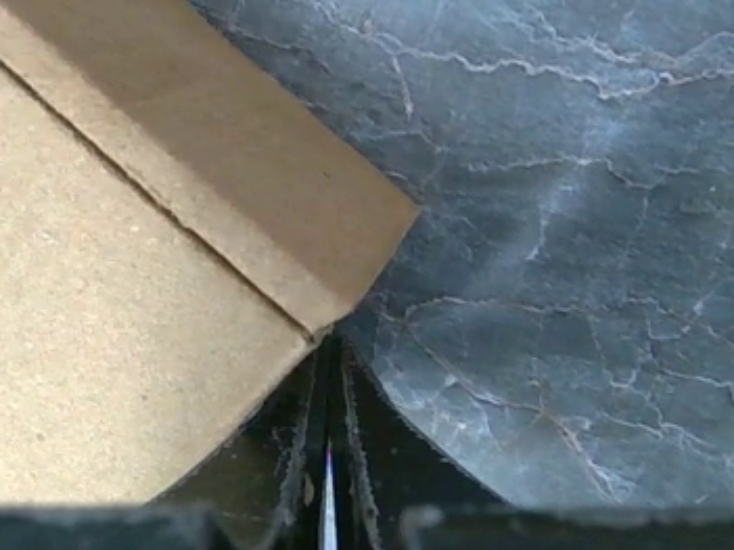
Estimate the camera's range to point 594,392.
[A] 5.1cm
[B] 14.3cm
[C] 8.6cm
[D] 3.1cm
[B]

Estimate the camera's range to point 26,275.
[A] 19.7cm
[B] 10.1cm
[B]

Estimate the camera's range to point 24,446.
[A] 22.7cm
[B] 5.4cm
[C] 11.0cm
[C]

